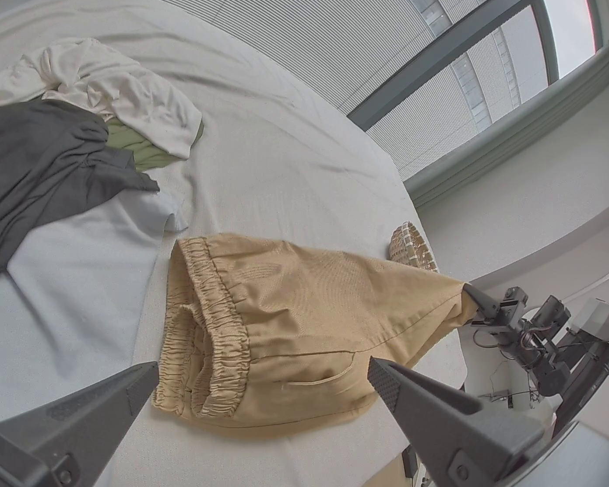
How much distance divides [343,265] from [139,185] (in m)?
0.302

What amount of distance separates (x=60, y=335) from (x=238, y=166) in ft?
1.134

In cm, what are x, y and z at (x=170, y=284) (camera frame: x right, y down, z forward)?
(-13.9, 4.3, 21.0)

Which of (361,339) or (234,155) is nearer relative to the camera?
(361,339)

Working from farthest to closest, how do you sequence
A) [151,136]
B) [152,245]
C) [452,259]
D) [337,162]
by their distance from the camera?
[452,259] > [337,162] > [151,136] > [152,245]

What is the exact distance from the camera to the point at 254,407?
16.4 centimetres

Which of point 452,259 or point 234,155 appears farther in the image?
point 452,259

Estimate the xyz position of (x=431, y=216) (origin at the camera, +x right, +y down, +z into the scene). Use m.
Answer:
(1.147, -0.244, 1.963)

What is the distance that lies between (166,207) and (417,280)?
374 mm

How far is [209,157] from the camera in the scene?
0.332m

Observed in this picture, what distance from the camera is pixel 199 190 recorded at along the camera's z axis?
28.9 cm

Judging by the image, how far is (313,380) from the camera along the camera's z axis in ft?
0.592

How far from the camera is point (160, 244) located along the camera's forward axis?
0.214 m

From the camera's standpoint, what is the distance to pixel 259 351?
0.162m

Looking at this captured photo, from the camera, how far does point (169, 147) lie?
0.272 metres

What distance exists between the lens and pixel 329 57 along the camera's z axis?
1045 mm

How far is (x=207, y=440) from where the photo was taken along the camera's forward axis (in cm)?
16.3

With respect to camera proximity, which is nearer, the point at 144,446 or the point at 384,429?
the point at 144,446

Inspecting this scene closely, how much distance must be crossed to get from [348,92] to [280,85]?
72.6 cm

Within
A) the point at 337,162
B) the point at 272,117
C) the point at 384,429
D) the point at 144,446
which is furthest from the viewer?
the point at 337,162

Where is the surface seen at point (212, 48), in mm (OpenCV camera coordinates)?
(-253, -611, 536)

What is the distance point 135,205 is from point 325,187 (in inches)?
17.40

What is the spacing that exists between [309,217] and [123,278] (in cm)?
34.6
